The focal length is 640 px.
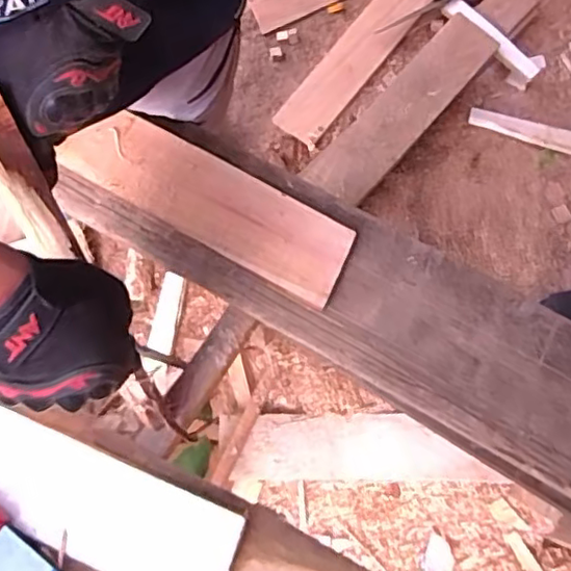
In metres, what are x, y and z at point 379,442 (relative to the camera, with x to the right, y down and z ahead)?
(0.183, 0.297, 1.310)

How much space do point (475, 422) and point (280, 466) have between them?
0.750 metres

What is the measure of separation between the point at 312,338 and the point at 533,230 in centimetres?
84.9

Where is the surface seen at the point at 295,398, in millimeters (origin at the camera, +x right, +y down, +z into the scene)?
(20, 221, 1349)

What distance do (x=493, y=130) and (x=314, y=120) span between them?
39.4 centimetres

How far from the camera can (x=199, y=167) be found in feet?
2.200

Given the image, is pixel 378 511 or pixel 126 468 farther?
pixel 378 511

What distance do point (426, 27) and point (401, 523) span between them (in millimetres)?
1079

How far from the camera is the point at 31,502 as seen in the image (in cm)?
62.8

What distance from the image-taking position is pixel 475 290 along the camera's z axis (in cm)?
66.8

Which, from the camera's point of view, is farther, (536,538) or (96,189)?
(536,538)

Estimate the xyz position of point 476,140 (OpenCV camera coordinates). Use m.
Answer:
(0.419, -0.326, 1.379)

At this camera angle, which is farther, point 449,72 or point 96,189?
point 449,72

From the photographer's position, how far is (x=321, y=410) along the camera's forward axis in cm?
133.5

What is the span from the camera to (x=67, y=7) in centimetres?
37.4

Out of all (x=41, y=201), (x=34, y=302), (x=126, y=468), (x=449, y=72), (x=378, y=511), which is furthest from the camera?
(x=378, y=511)

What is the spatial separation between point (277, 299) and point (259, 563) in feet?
0.805

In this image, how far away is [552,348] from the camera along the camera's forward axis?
26.20 inches

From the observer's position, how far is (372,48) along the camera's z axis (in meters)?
1.410

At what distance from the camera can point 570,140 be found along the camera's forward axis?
137.4cm

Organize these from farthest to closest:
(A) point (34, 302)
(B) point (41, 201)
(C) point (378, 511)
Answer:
1. (C) point (378, 511)
2. (B) point (41, 201)
3. (A) point (34, 302)

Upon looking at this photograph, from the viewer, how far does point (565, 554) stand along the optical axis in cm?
128.2

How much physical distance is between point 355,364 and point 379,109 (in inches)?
32.35
